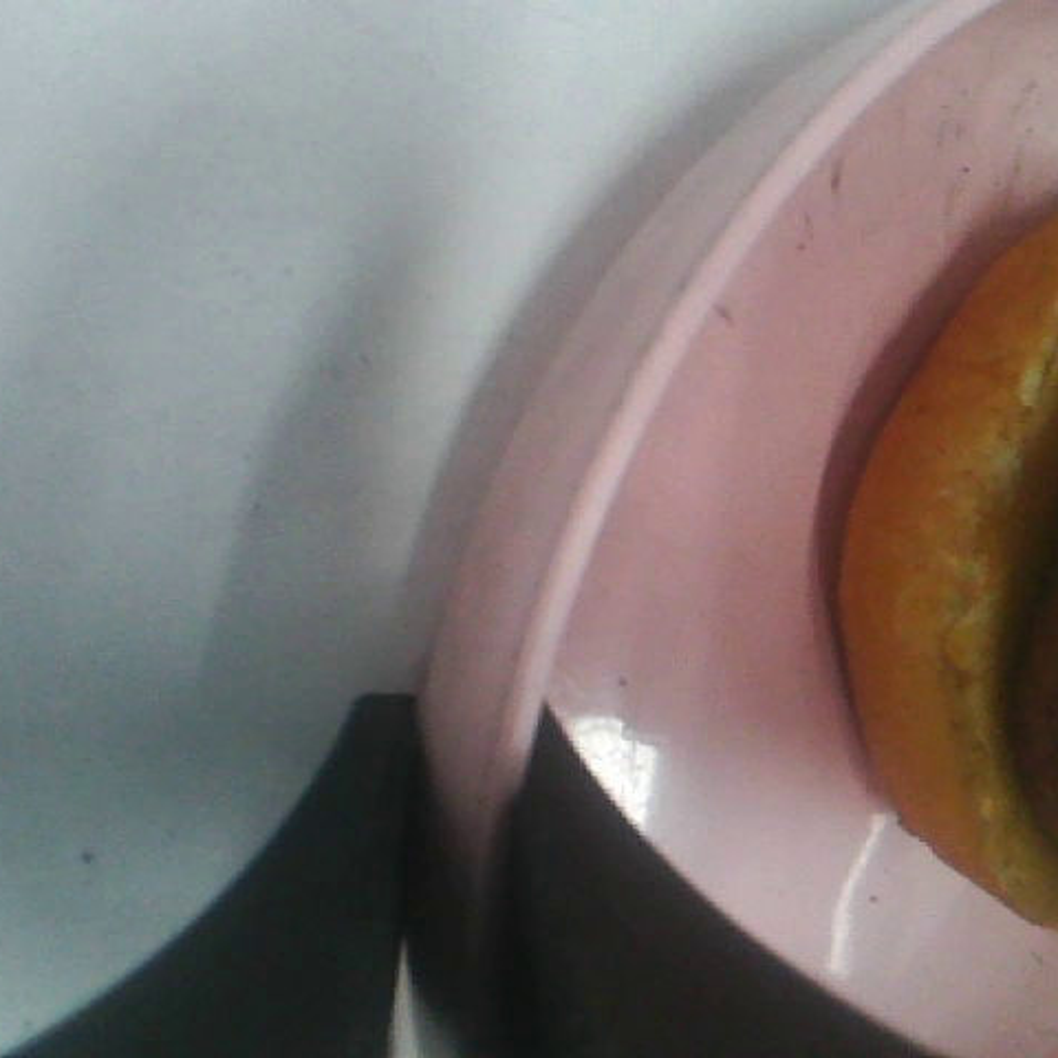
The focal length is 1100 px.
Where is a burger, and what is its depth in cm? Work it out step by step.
Location: (973, 574)
Edges: (992, 267), (992, 893)
Span in the image = 893 - 267 = 626 px
True span ≈ 7.9 cm
Distance from the camera = focal length × true span / span in the image = 1100 × 7.9 / 626 = 13.9 cm
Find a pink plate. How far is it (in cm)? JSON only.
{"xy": [708, 640], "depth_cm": 13.7}
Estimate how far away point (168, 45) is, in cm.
10.4
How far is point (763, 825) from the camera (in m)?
0.144
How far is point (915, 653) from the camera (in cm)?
13.7
